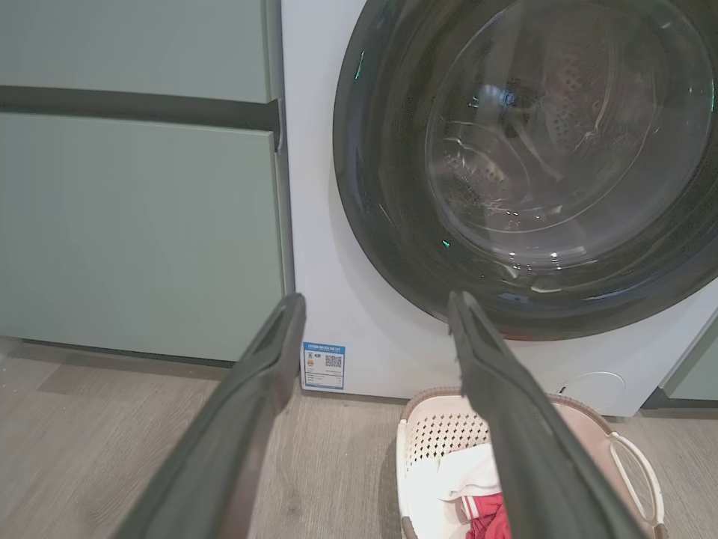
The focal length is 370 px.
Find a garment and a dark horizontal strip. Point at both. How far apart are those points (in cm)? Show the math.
Garment: pixel (467, 476), depth ≈ 52.9 cm
Dark horizontal strip: pixel (94, 103), depth ≈ 40.5 cm
Difference across the image ≈ 66.2 cm
Depth difference = 52.9 - 40.5 = 12.4 cm
Total distance = √(difference across the image² + depth difference²) = √(66.2² + 12.4²) = 67.4 cm
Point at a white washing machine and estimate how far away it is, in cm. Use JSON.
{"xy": [553, 148], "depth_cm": 42.4}
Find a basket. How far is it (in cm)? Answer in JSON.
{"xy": [443, 427], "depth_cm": 55.7}
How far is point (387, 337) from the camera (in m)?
0.570
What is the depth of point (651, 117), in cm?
39.2
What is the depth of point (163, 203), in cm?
46.3
